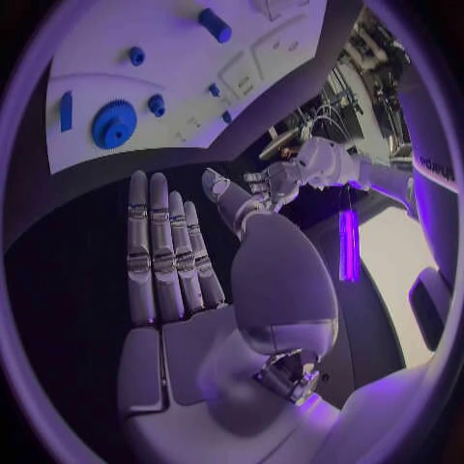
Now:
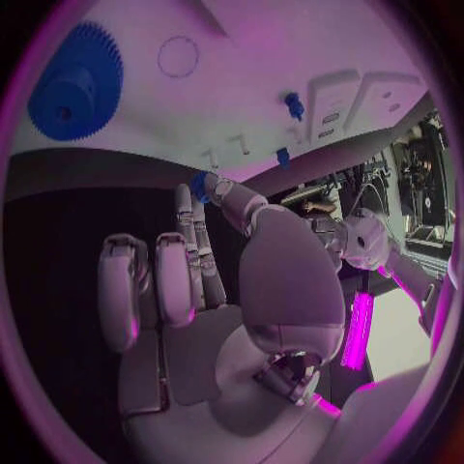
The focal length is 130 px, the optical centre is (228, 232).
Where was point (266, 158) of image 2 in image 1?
[215, 123]
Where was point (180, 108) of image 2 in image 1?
[158, 120]
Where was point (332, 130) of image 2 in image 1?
[251, 86]
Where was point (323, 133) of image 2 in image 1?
[246, 91]
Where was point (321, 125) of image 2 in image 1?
[240, 88]
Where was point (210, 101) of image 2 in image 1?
[170, 110]
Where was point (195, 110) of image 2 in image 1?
[165, 117]
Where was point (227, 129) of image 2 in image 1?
[183, 118]
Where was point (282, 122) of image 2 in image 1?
[213, 99]
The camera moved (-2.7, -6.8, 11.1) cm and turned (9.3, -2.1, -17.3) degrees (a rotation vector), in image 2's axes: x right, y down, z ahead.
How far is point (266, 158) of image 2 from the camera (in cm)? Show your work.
Same point in image 1: (215, 123)
Lens distortion: too large to triangulate
Depth by eye ≈ 21.0 cm
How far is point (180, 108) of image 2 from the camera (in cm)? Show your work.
Same point in image 1: (158, 120)
Lens distortion: too large to triangulate
Depth by eye ≈ 7.9 cm
